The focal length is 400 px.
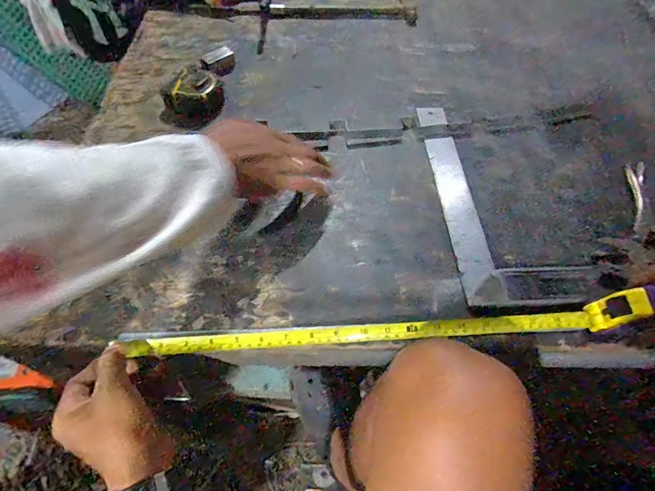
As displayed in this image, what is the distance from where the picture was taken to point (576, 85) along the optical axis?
668 mm

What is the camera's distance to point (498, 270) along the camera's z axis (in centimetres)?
46.8

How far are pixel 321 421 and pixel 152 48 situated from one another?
2.304ft

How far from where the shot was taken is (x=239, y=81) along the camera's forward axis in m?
0.649

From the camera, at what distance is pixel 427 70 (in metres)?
0.696

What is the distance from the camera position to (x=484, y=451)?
12.82 inches

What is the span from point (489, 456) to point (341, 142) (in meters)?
0.422

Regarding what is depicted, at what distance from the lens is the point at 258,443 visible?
104.9 centimetres

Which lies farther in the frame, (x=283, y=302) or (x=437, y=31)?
(x=437, y=31)

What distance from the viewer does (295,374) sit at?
704 millimetres

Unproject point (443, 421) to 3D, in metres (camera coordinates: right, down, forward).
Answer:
(0.102, 0.154, 0.350)

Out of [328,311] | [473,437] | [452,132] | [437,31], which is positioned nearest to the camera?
[473,437]

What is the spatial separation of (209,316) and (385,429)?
0.213m

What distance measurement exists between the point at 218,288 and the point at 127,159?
20.0cm

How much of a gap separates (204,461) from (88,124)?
2.668 ft

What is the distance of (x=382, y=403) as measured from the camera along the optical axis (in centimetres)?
38.5

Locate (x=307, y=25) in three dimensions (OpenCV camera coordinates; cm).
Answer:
(-3.6, -40.4, 74.1)

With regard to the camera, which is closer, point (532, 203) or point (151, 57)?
point (532, 203)

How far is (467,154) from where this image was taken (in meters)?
0.585

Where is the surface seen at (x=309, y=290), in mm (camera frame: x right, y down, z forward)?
(-20, 51, 459)

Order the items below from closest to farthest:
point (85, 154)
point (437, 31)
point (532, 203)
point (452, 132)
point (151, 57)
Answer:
point (85, 154)
point (532, 203)
point (452, 132)
point (151, 57)
point (437, 31)

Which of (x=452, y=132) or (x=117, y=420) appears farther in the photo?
(x=452, y=132)

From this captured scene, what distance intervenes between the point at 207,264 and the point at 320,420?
1.219 feet
